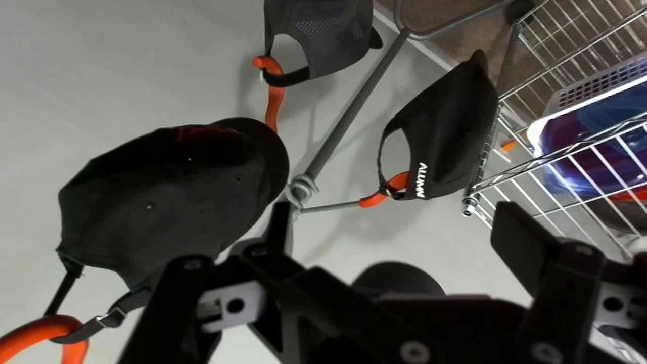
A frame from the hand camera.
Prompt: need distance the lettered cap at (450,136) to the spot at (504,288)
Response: About 76.7 centimetres.

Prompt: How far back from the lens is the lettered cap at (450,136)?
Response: About 46.1 centimetres.

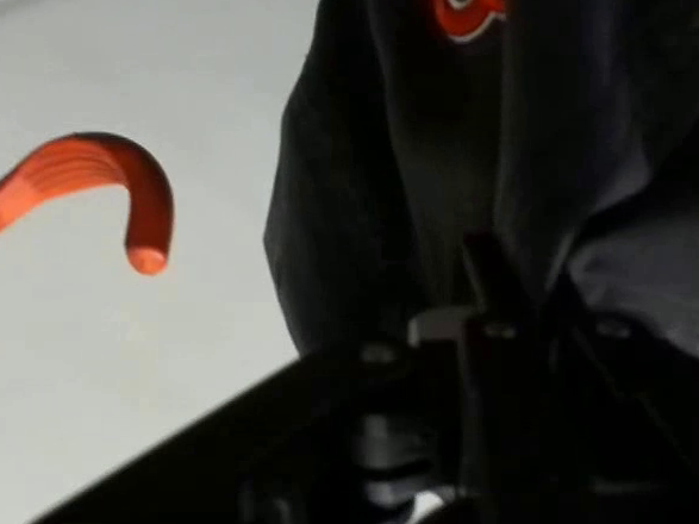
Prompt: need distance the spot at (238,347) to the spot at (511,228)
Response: About 66.3 centimetres.

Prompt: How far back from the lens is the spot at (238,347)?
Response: About 80.1 centimetres.

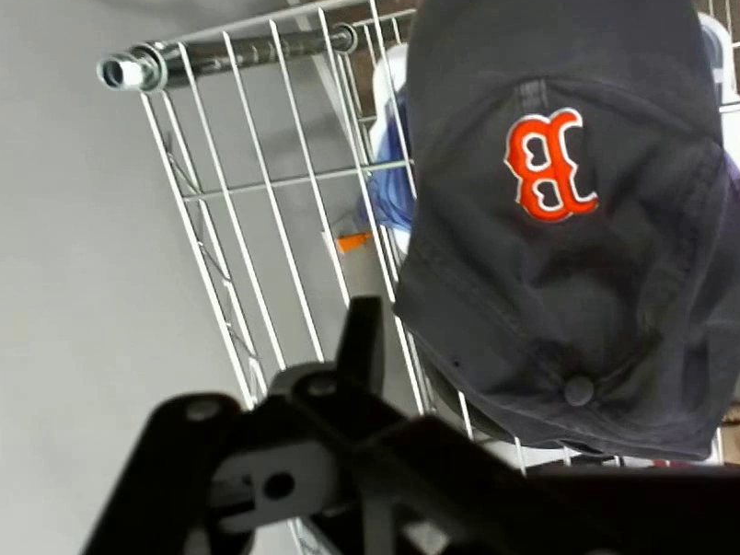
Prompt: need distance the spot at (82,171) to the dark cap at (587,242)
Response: About 62.9 centimetres.

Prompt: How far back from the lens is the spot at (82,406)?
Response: About 70.3 centimetres.

